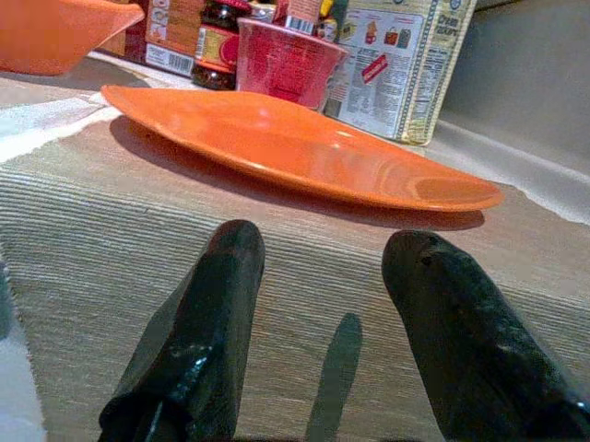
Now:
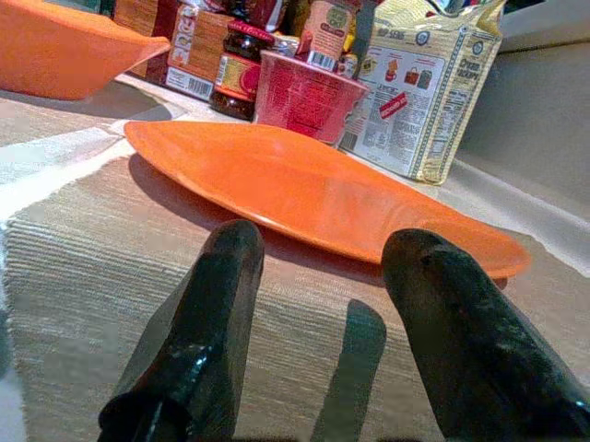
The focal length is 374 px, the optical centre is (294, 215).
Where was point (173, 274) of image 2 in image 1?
[156, 213]
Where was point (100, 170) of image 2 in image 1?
[82, 131]
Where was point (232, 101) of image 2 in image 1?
[214, 74]
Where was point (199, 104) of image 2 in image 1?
[180, 80]
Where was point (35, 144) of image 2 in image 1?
[15, 110]
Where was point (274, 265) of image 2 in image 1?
[253, 205]
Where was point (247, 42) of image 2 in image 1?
[224, 12]
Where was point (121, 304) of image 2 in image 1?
[109, 246]
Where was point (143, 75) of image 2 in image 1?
[122, 53]
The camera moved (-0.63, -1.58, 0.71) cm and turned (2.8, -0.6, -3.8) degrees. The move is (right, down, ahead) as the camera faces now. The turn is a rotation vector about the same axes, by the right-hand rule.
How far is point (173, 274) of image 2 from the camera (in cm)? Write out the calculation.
Same point in image 1: (156, 213)
Lens distortion: small
Without the rotation = (156, 213) rotated by (-2.8, 0.6, 3.8) degrees = (160, 222)
Shift in y = 222 - 274 = -52 px
Pixels from centre = 222 - 215 = 7 px
Depth = (focal length · move down - pixels from centre · move ahead) / shift = (374 · (-1.58) - 7 · 0.71) / (-52) = (-590.92 - 4.97) / (-52) = -595.89 / (-52) = 11.5 cm
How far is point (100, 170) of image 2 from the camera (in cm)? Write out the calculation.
Same point in image 1: (82, 131)
Lens distortion: small
Without the rotation = (82, 131) rotated by (-2.8, 0.6, 3.8) degrees = (95, 137)
Shift in y = 137 - 170 = -33 px
Pixels from centre = 137 - 215 = -78 px
Depth = (focal length · move down - pixels from centre · move ahead) / shift = (374 · (-1.58) - (-78) · 0.71) / (-33) = (-590.92 - (-55.38)) / (-33) = -535.54 / (-33) = 16.2 cm
